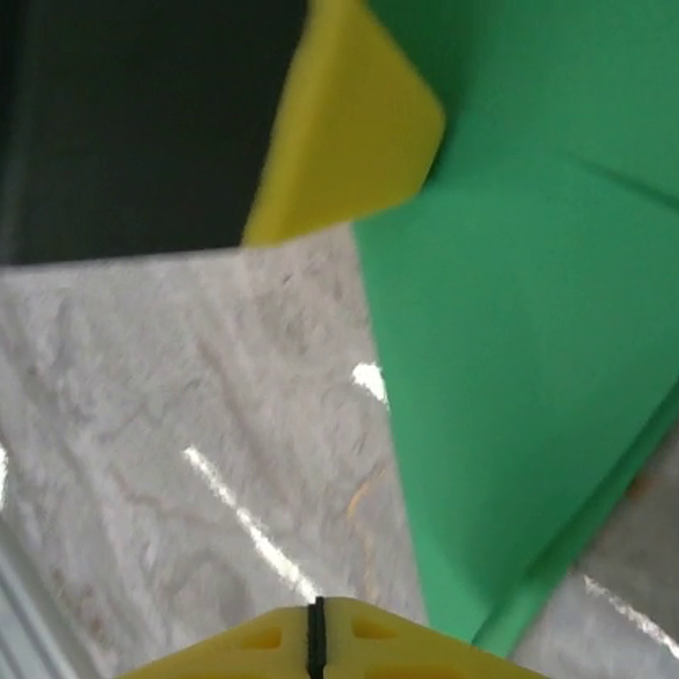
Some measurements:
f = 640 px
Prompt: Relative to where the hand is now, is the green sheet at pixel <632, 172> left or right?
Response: right

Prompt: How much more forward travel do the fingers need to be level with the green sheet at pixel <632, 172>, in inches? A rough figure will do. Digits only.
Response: 1

